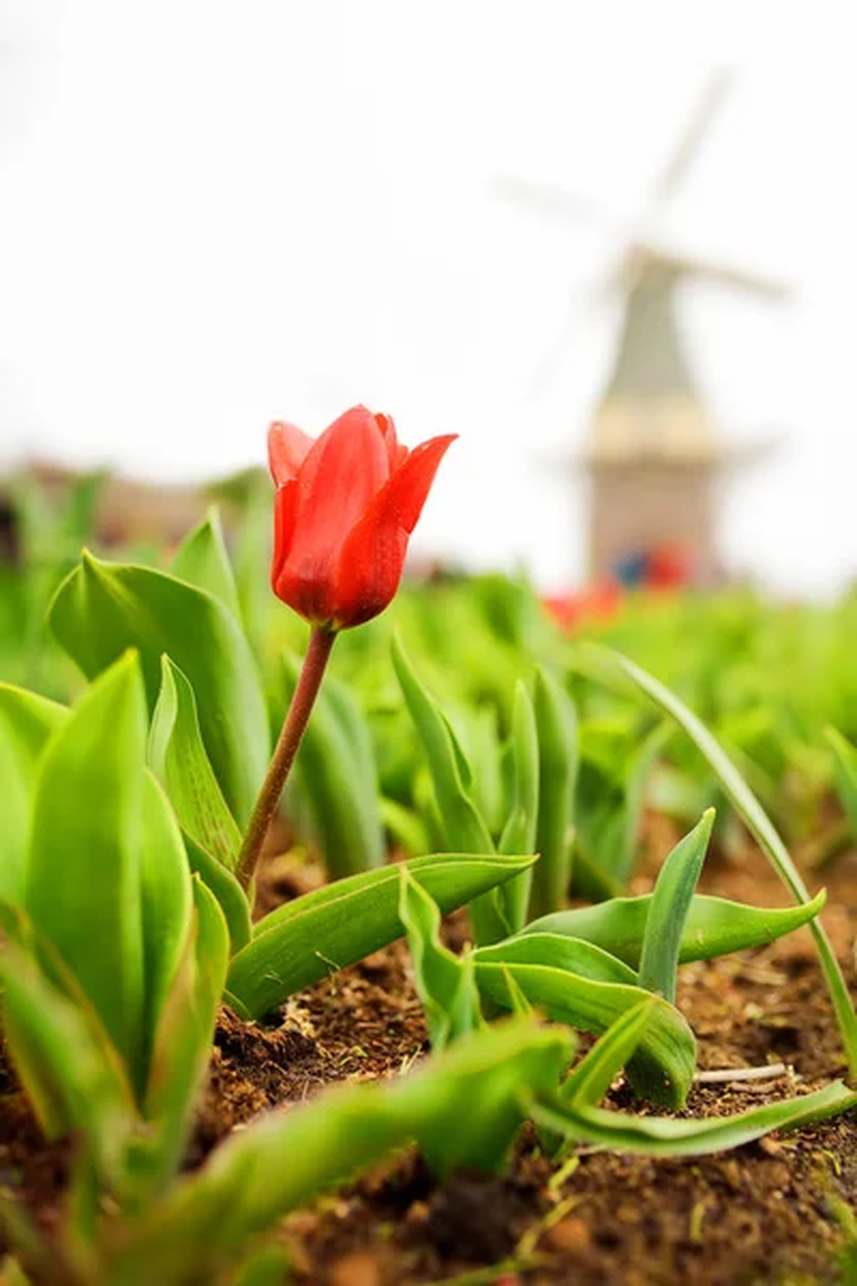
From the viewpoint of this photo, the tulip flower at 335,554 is 53 centimeters away.
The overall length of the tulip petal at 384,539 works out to 6 centimeters.
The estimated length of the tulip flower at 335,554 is 14 centimeters.
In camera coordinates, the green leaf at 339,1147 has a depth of 43 centimeters.
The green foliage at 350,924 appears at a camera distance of 55 centimeters.
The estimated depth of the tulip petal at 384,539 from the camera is 53 centimeters.
